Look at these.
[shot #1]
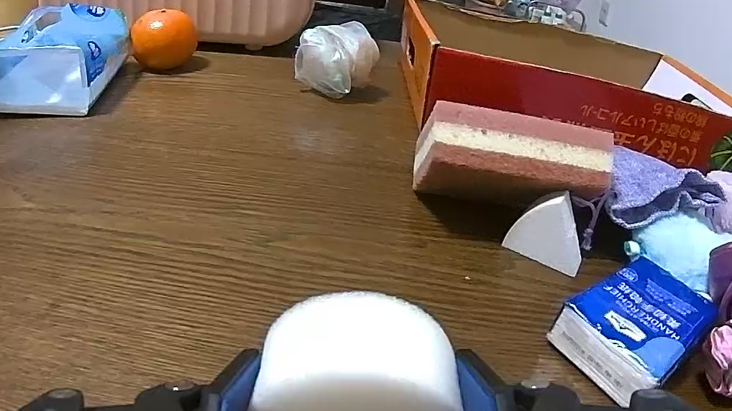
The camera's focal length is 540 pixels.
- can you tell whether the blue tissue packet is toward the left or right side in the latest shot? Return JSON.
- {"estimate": "right"}
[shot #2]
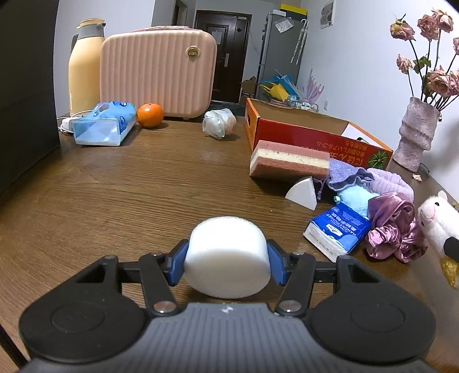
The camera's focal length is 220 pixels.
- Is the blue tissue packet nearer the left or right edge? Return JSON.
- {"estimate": "right"}
